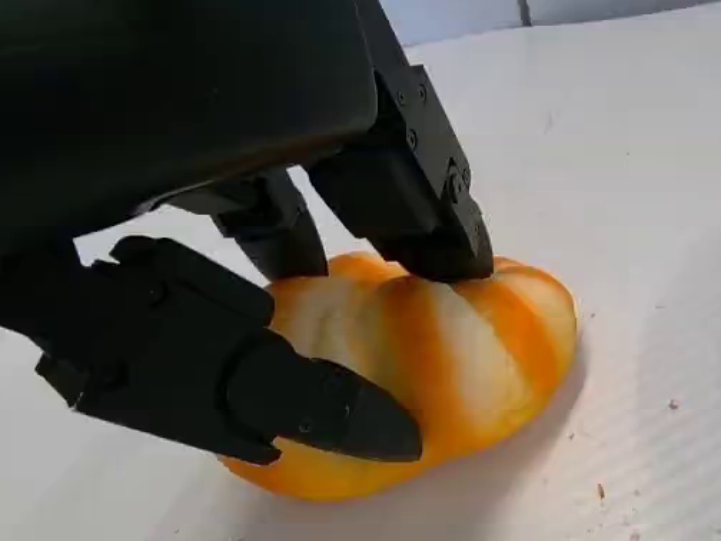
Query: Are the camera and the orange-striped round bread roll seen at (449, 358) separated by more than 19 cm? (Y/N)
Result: N
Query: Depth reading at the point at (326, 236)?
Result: It's roughly 27.6 cm from the lens.
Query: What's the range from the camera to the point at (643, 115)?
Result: The point at (643, 115) sits about 26.3 cm away.
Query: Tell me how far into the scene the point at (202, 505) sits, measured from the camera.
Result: I'd estimate 18.2 cm.
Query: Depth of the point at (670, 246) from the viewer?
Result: Depth: 19.3 cm.
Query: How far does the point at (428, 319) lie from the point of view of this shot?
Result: 14.2 cm or so.
